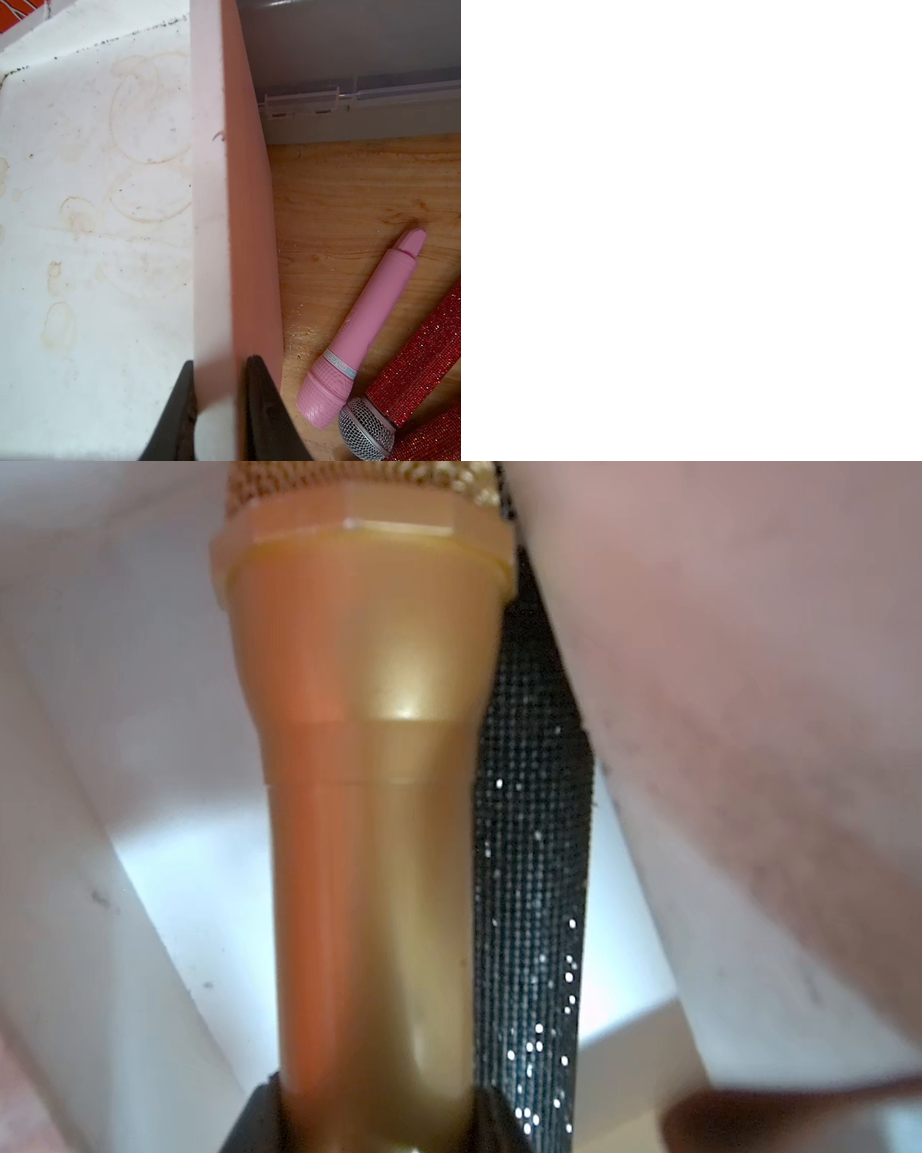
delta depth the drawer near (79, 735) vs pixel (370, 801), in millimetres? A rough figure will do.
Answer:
About 62 mm.
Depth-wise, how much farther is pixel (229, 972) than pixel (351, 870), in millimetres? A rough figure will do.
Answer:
About 84 mm.
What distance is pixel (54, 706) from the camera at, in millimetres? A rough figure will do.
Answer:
About 127 mm.
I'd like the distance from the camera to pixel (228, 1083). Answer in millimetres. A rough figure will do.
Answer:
About 150 mm.
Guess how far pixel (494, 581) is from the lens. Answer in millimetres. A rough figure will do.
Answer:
About 76 mm.
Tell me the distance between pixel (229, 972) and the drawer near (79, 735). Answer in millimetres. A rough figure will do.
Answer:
About 81 mm.
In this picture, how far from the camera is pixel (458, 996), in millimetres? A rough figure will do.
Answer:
About 78 mm.
